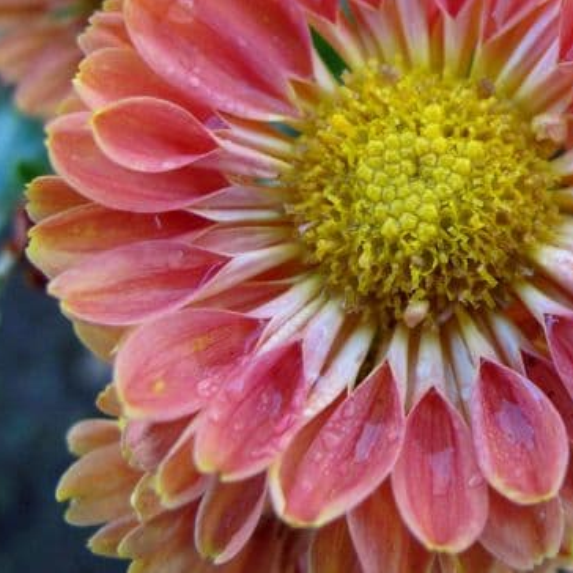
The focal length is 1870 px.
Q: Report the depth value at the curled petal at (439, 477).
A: The camera is 138 mm from the curled petal at (439, 477).
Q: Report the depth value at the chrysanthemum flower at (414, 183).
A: The camera is 152 mm from the chrysanthemum flower at (414, 183).
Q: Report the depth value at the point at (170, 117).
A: The camera is 142 mm from the point at (170, 117).
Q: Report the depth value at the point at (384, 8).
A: The camera is 159 mm from the point at (384, 8).
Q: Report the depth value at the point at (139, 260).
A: The camera is 141 mm from the point at (139, 260).
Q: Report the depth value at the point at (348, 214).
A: The camera is 152 mm from the point at (348, 214).
